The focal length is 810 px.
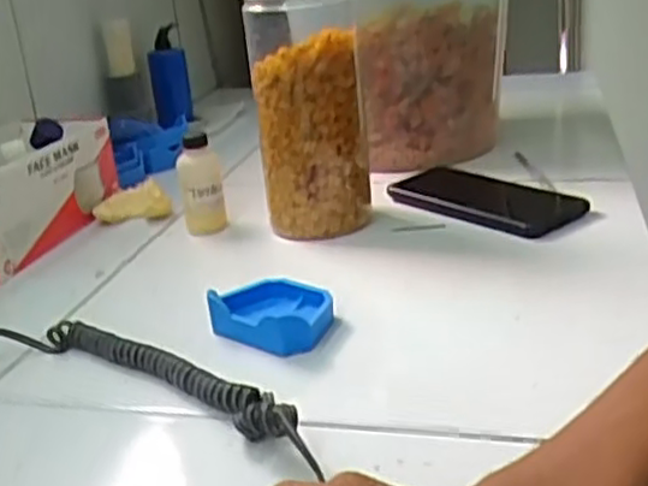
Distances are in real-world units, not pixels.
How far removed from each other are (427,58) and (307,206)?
22.2cm

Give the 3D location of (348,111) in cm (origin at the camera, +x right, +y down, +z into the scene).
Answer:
(1.9, -10.2, 62.8)

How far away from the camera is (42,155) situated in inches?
27.07

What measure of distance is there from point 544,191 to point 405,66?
0.18 meters

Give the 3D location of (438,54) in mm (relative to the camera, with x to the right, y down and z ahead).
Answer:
(109, -180, 777)

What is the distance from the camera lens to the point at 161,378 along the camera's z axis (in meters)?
0.47

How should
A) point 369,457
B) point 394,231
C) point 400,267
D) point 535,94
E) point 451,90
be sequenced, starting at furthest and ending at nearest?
point 535,94
point 451,90
point 394,231
point 400,267
point 369,457

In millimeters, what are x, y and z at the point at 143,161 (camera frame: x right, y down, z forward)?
(-205, -92, 911)

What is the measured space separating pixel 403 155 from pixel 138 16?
0.59 meters

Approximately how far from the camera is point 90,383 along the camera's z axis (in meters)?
0.48

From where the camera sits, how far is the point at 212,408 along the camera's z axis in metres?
0.44

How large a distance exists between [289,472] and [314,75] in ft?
1.09

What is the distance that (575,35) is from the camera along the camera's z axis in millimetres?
2280

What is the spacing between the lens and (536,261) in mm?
596

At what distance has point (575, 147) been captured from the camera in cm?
99.9

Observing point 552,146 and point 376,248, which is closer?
point 376,248

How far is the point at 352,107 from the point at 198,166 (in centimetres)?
14.2

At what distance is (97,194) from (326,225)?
0.791 feet

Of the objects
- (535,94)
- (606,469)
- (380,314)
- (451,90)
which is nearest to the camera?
(606,469)

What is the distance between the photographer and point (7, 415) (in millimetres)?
457

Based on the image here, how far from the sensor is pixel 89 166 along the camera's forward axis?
738mm

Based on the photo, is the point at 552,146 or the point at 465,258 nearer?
the point at 465,258

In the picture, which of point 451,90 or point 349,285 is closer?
point 349,285
